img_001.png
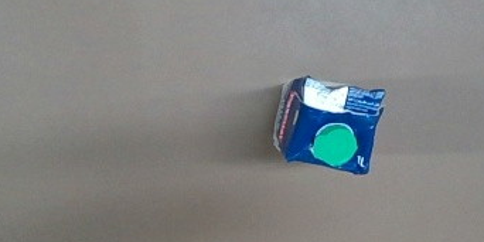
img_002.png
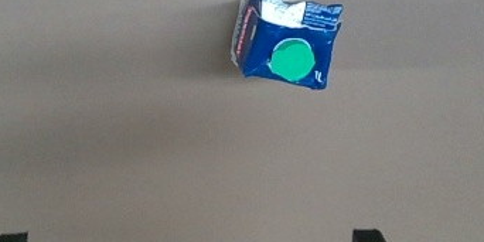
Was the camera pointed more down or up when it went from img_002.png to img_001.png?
Up

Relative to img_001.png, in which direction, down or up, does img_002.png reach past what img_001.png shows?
Down

